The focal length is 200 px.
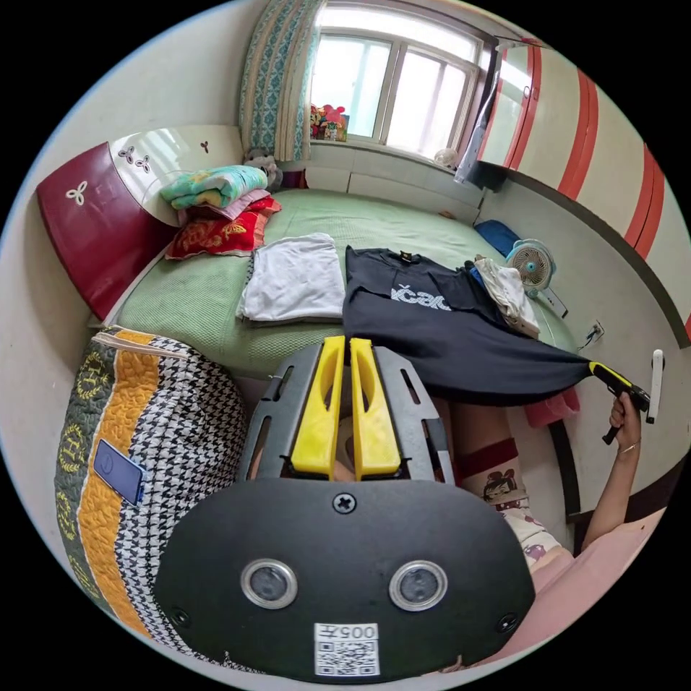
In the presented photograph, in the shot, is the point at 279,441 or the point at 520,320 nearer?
the point at 279,441

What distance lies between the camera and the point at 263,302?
45.8cm

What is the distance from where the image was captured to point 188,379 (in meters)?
0.388

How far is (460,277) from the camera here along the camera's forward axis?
0.710 m

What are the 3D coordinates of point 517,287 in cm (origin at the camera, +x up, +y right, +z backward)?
(23.2, 67.4, -61.0)

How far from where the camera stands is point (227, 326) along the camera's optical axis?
44.5 centimetres

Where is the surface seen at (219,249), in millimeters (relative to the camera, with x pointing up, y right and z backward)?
(359, -468, -622)

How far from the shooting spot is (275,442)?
6.6 centimetres

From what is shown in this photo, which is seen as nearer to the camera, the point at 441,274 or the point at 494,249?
the point at 441,274

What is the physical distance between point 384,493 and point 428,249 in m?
1.022

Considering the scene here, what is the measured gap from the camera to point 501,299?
531 mm

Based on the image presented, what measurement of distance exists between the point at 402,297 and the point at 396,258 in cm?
23.0

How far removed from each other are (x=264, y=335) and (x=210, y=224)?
57.1 cm

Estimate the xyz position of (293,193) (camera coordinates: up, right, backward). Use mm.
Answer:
(1096, -380, -1202)

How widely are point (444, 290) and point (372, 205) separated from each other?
3.219ft

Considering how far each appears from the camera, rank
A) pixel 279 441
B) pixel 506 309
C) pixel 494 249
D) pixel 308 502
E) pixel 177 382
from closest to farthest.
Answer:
pixel 308 502 < pixel 279 441 < pixel 177 382 < pixel 506 309 < pixel 494 249

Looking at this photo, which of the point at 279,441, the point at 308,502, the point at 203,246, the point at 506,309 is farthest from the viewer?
the point at 203,246

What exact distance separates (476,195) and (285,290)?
2.035 meters

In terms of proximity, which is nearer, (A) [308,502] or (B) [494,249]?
(A) [308,502]

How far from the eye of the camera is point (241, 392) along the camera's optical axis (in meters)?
0.597

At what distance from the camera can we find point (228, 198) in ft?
1.802

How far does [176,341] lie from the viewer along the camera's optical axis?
15.55 inches

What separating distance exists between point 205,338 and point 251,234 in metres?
0.477
